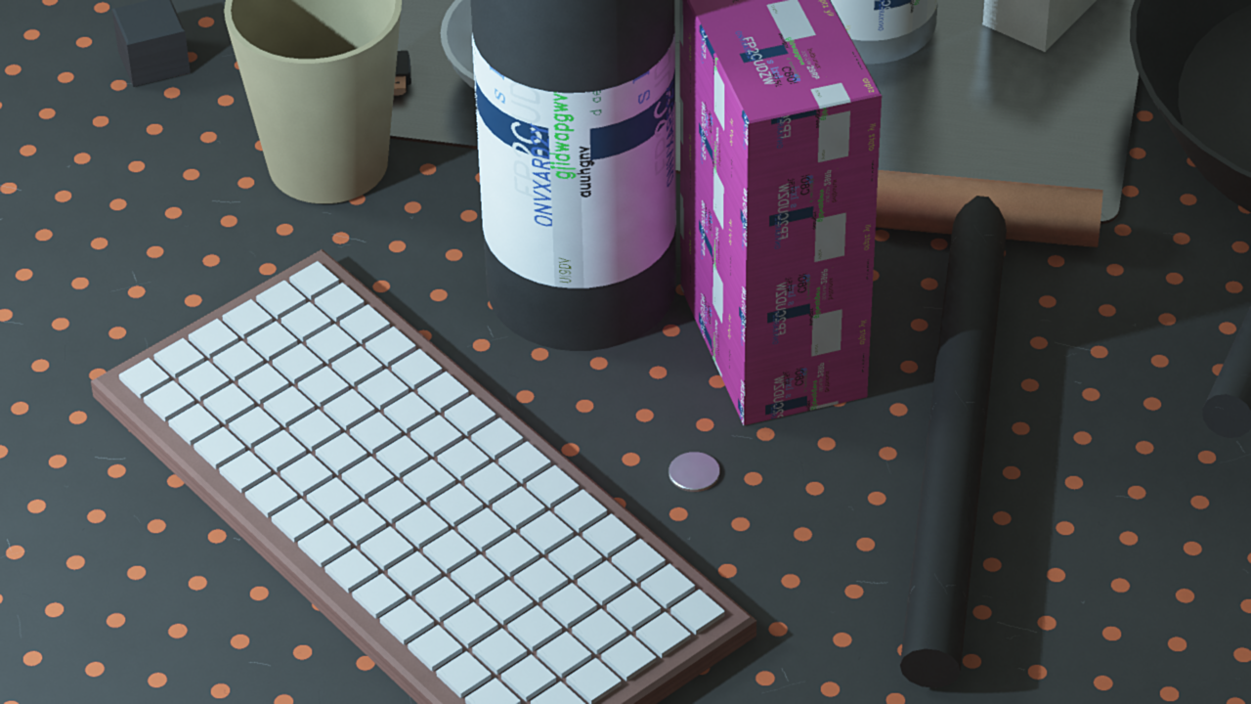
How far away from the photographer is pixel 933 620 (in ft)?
4.87

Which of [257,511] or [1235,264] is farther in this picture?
[1235,264]

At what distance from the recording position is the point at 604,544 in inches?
60.32

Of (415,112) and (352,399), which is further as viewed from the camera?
(415,112)

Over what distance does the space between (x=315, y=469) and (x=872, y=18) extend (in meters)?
0.38

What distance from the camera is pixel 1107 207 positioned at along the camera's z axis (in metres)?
1.70

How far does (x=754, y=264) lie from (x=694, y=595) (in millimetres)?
144

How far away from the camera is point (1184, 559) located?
1544 millimetres

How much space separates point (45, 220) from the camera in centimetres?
170.5

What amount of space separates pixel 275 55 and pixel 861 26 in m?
0.30

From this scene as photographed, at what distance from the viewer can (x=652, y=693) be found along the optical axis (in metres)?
1.48

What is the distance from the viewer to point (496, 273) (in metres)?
1.63

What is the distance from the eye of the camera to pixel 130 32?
175.6 centimetres

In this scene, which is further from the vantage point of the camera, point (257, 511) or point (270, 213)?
point (270, 213)

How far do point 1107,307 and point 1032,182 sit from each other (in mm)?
88

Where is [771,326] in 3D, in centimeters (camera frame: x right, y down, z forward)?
(6.3, -1.1, 156.4)

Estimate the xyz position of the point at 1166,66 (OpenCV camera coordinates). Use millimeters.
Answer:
(263, -139, 1748)
